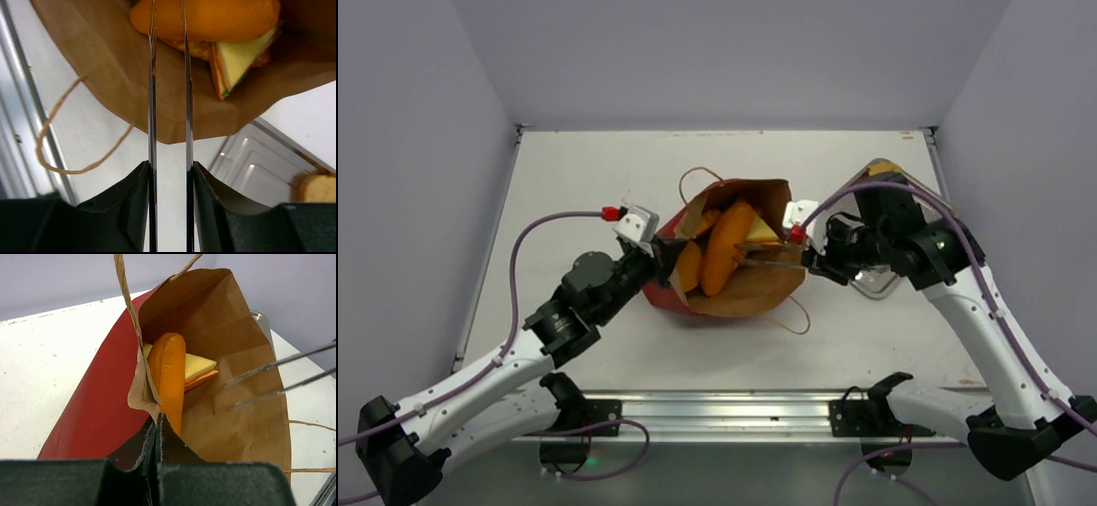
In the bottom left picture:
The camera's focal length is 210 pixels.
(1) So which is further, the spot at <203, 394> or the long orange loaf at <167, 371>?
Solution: the spot at <203, 394>
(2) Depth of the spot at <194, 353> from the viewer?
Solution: approx. 346 mm
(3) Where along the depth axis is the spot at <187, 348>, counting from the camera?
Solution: approx. 343 mm
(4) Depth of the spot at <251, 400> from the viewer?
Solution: approx. 326 mm
